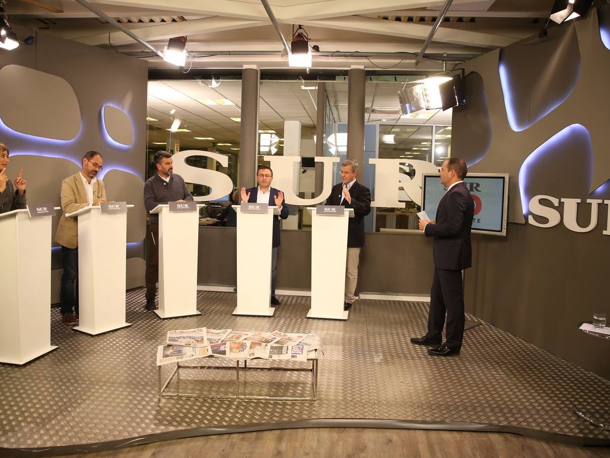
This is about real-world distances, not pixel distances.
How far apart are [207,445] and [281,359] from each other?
652mm

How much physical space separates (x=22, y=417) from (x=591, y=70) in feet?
15.4

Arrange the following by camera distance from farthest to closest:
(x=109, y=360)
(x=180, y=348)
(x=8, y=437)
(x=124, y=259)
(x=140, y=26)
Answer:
(x=140, y=26)
(x=124, y=259)
(x=109, y=360)
(x=180, y=348)
(x=8, y=437)

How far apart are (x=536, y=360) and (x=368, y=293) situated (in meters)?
2.54

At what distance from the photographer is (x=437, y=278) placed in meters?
4.10

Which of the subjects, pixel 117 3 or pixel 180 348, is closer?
pixel 180 348

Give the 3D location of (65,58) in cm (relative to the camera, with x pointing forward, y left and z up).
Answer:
(528, 267, 190)

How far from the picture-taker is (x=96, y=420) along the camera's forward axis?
2.75 meters

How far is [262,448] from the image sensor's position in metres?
2.54

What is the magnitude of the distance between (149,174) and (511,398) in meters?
5.38

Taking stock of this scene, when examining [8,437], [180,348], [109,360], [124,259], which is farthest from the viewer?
[124,259]

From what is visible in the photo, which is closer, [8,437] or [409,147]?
[8,437]

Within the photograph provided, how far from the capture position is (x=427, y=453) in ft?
8.33

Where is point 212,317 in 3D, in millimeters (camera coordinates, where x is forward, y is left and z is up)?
(4927, 967, -925)

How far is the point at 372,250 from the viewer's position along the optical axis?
246 inches

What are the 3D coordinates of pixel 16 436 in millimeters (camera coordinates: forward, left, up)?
(2553, 1557, -1118)

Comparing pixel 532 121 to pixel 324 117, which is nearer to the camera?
pixel 532 121

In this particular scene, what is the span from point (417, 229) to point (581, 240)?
2.55 metres

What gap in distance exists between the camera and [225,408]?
2.94m

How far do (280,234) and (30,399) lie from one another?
3.70 meters

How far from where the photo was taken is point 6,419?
8.95ft

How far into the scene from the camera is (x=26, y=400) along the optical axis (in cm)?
296

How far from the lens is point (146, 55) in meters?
6.14
